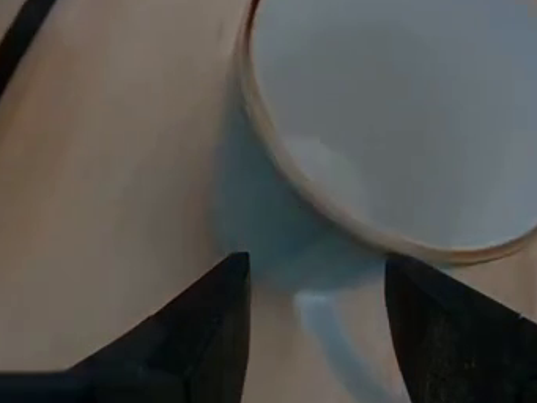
How far are you from the handle at x=386, y=402? Measure from the fingertips.
(A) 0.14 m
(B) 0.07 m
(C) 0.26 m
(D) 0.04 m
Answer: A
